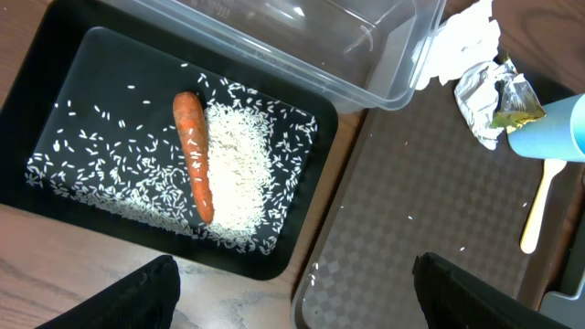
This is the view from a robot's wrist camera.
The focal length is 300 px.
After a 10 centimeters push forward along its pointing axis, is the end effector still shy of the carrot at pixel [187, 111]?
yes
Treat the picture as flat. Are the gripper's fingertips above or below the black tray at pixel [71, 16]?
below
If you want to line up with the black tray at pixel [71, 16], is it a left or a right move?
left
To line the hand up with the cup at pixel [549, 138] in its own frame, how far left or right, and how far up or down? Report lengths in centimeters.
right: 27.7 centimeters / down: 4.2 centimeters
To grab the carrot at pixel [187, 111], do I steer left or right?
left
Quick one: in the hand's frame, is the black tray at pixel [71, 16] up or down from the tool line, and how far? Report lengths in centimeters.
up: 7.6 centimeters
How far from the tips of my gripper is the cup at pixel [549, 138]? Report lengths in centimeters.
approximately 36.2 centimeters
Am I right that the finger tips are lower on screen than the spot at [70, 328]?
no
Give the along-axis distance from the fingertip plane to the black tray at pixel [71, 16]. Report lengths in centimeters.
approximately 22.1 centimeters
